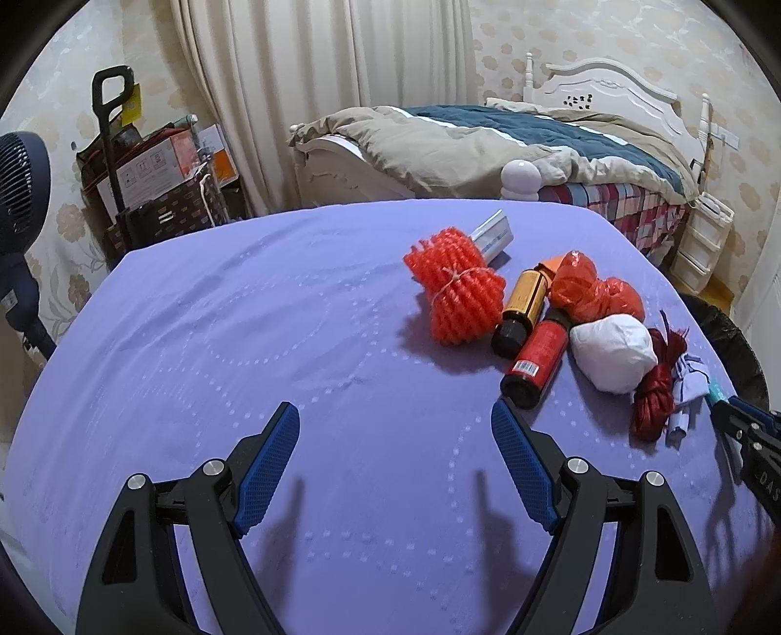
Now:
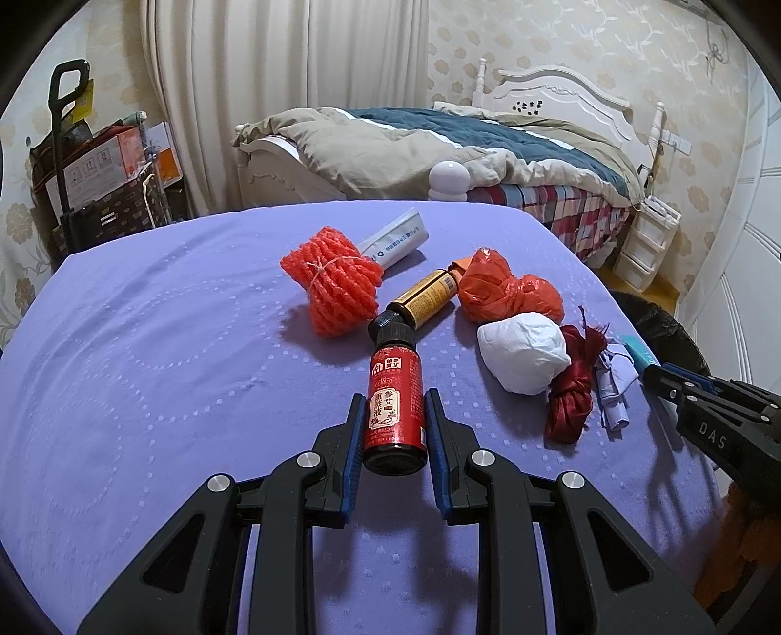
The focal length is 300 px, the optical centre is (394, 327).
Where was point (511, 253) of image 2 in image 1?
[589, 255]
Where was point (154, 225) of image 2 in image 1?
[214, 223]
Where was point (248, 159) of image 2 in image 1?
[305, 159]
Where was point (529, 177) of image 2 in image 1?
[593, 175]
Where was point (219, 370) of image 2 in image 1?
[313, 367]
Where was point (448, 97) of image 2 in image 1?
[499, 93]
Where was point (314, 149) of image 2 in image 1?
[379, 147]
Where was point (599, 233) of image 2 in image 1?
[657, 231]
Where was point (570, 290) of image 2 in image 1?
[645, 293]
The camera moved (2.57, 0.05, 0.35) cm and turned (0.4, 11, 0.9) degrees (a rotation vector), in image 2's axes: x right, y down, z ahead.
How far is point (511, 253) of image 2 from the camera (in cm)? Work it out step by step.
Same point in image 1: (589, 255)
Lens distortion: too large to triangulate
Estimated depth ≈ 27.5 cm
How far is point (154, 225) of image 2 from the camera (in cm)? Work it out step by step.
Same point in image 1: (214, 223)
Lens distortion: too large to triangulate
Estimated depth ≈ 77.1 cm
